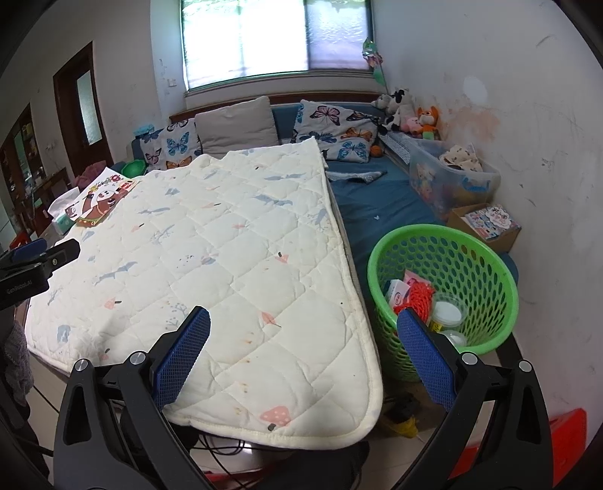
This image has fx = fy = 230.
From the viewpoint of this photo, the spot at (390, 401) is 33.5 centimetres away.
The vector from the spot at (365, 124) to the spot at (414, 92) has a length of 46.5 centimetres.
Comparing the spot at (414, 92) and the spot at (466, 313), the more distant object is the spot at (414, 92).
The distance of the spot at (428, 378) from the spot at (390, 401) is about 37.6 centimetres.
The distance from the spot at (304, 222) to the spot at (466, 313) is 37.7 centimetres.
